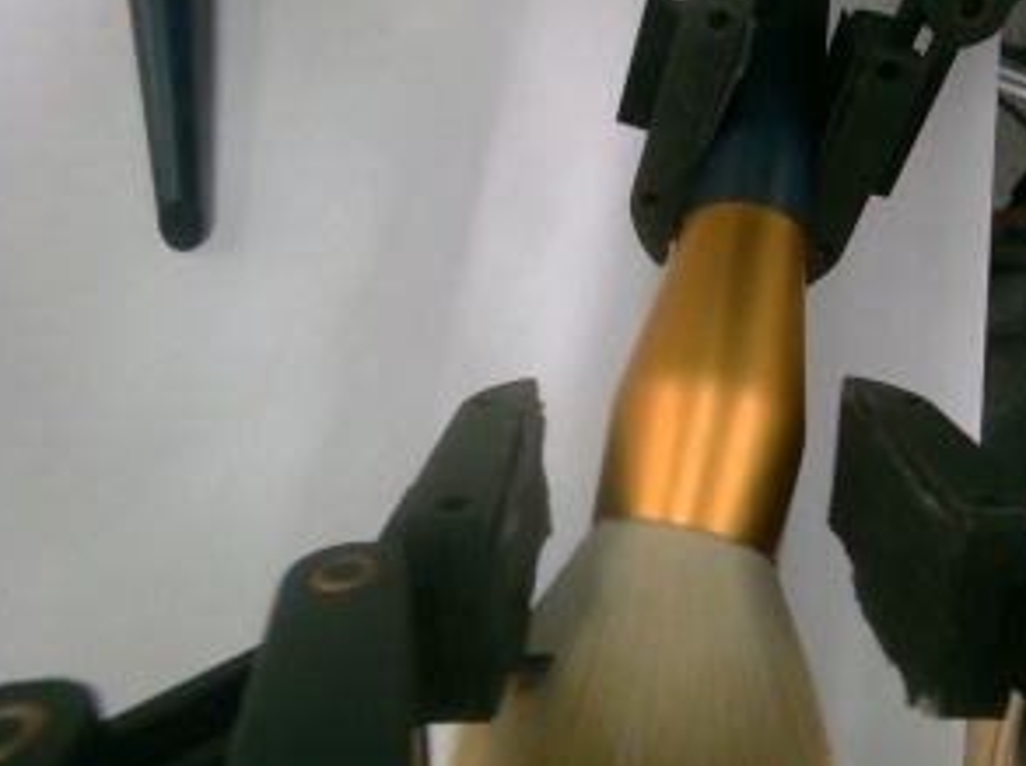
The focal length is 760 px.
If the gold ferrule at (705, 410) were dragged vertically to the bottom of the photo, would the bottom-right quarter contain it?
Answer:
yes
If the screen darkens row by row starting at the bottom, which of the brush at (663, 722) or the gold ferrule at (705, 410) goes dark first?
Answer:
the brush
